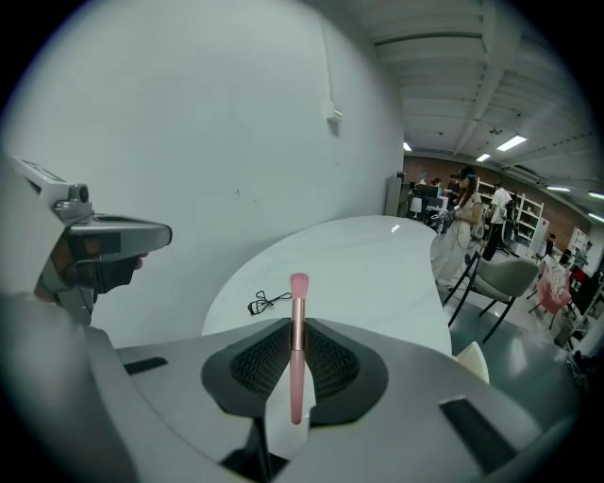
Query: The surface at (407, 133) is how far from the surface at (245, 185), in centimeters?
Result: 521.2 centimeters
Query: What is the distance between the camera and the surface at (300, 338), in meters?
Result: 0.107 meters
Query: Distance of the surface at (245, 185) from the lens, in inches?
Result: 17.5 inches
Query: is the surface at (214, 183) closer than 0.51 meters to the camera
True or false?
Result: true
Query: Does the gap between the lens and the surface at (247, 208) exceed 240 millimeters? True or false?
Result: true
